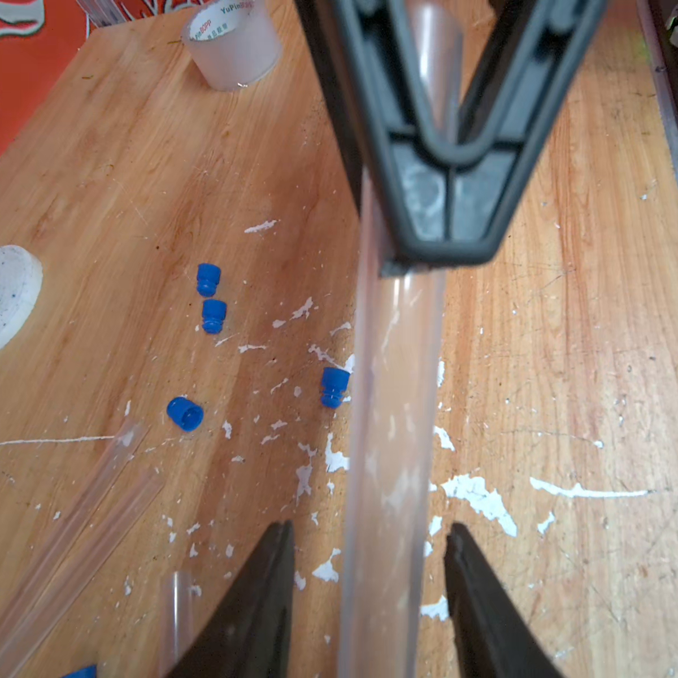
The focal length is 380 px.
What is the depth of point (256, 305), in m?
0.279
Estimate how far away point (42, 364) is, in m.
0.307
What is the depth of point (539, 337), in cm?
21.9
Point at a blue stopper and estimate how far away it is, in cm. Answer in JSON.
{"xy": [207, 272], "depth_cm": 28.9}
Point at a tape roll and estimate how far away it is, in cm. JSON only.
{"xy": [230, 36], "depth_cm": 38.2}
